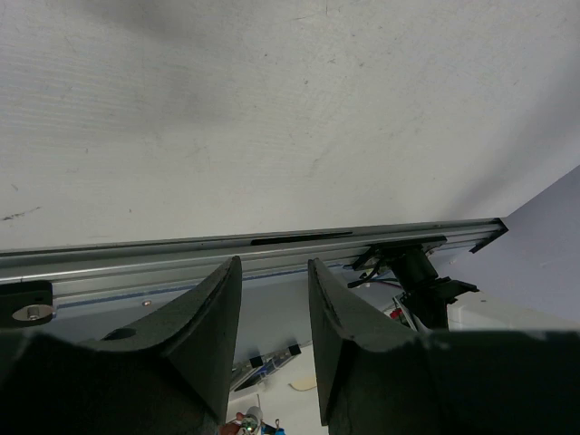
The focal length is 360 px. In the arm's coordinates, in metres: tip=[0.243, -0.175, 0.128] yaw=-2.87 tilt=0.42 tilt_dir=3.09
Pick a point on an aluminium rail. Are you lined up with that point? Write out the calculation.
Aluminium rail: pixel (273, 249)
Going straight down, the gripper lands at: (203, 93)
Error right in the image ≈ 0.035 m
Error up in the image ≈ -0.240 m
Image right, in the arm's axes = (cos(yaw), sin(yaw)) = (cos(-2.87), sin(-2.87)) = (-0.963, -0.268)
Image up, in the arm's axes = (-sin(yaw), cos(yaw)) = (0.268, -0.963)
Move = error right * image right + error up * image up = 0.035 * (-0.963, -0.268) + (-0.240) * (0.268, -0.963) = (-0.098, 0.222) m
Goal = tip + move = (0.243, -0.175) + (-0.098, 0.222) = (0.145, 0.047) m
Length of the move = sqrt((-0.098)^2 + 0.222^2) = 0.243 m
Lined up (within 0.02 m)? 0.243 >= 0.02, so no
